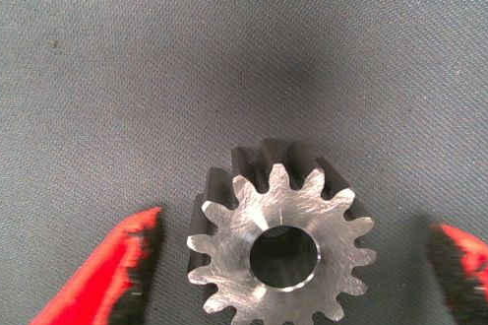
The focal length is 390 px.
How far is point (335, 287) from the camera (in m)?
0.09
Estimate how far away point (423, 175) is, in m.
0.11
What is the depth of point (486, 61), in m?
0.10
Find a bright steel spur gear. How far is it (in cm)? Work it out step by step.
Location: (255, 271)
Opposite edges: (192, 220), (371, 262)
Span in the image = sqrt((371 - 192)^2 + (262 - 220)^2) = 184 px
Physical span ≈ 4.2 cm
Distance from the camera = focal length * physical span / span in the image = 390 * 4.2 / 184 = 8.9 cm
